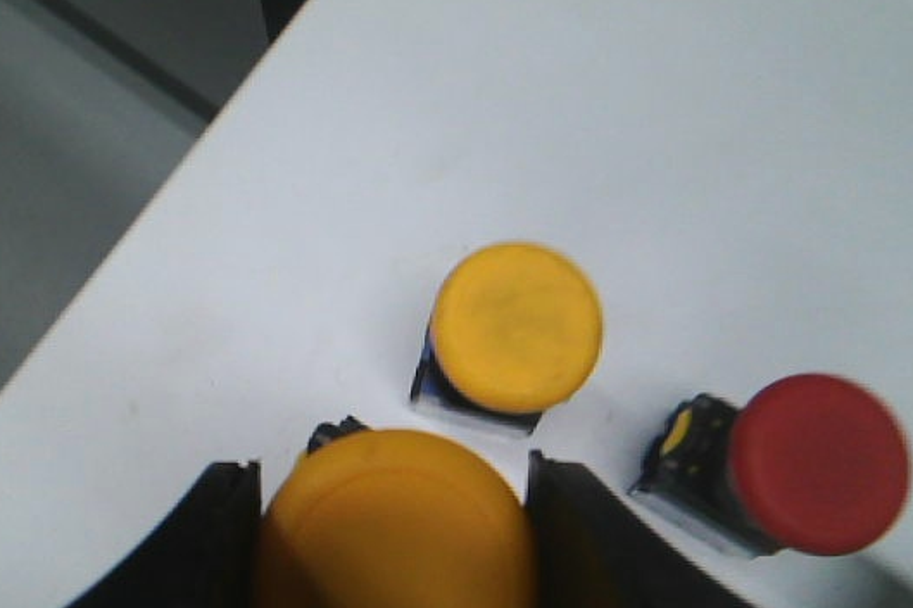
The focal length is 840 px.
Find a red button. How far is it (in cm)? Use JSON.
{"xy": [820, 456], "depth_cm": 18.0}
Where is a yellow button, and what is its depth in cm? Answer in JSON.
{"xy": [397, 574], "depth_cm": 11.0}
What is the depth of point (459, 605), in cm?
10.9
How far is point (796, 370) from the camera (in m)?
0.261
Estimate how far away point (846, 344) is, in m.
0.263
